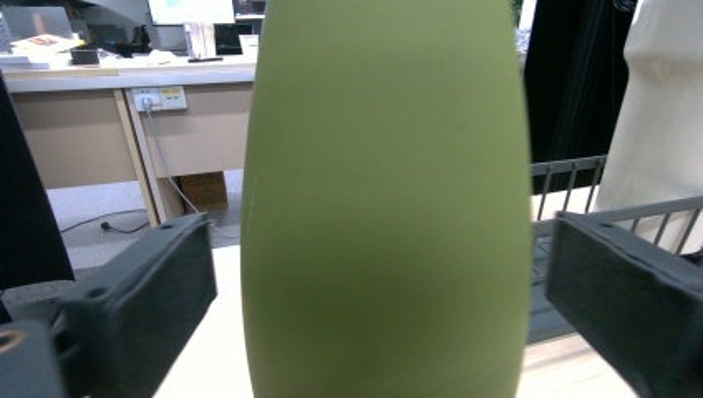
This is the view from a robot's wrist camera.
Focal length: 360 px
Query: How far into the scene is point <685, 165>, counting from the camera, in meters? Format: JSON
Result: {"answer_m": 0.25}
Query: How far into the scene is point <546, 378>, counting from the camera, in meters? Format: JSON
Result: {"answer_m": 0.24}
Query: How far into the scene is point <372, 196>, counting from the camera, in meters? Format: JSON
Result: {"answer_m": 0.06}
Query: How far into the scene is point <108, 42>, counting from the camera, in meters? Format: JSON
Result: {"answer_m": 3.86}
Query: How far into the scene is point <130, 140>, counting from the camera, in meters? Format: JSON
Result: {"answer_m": 1.34}
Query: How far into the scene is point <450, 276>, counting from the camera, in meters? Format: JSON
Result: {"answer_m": 0.06}
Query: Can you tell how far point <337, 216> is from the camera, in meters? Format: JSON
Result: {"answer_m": 0.06}
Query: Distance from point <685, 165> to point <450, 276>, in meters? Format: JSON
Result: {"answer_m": 0.29}
